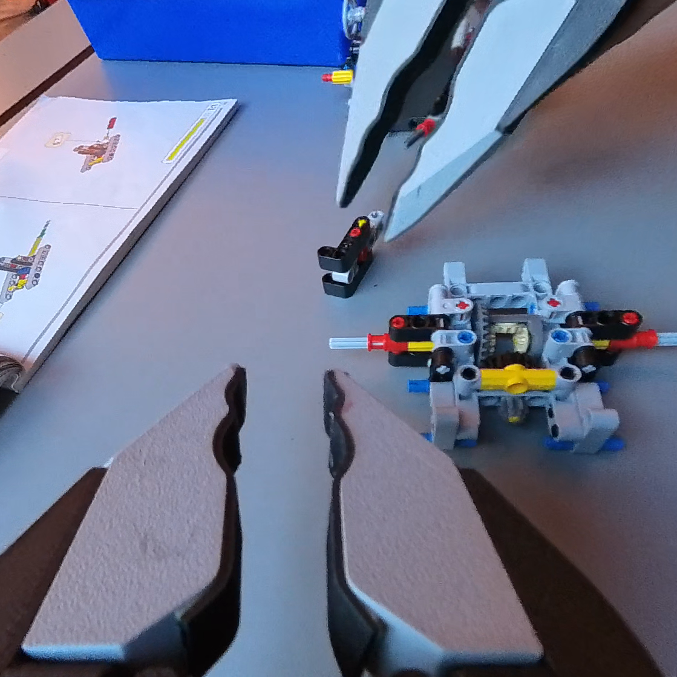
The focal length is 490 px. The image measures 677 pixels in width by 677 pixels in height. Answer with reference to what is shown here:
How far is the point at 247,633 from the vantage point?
0.480ft

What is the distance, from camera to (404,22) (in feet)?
0.720

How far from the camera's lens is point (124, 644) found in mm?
55

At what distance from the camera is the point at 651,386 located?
197 millimetres

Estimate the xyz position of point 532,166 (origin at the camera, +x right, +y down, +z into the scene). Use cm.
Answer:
(10.1, -8.8, 29.7)

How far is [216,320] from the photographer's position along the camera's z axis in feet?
0.810

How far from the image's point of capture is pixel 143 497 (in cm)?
8.0

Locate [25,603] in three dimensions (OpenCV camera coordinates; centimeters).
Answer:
(-4.4, 3.7, 5.9)

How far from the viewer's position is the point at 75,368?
0.772 ft

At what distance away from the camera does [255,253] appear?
0.278 metres

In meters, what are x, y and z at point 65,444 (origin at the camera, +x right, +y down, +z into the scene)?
(-0.126, 0.048, 0.204)

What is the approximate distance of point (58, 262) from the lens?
0.285 meters
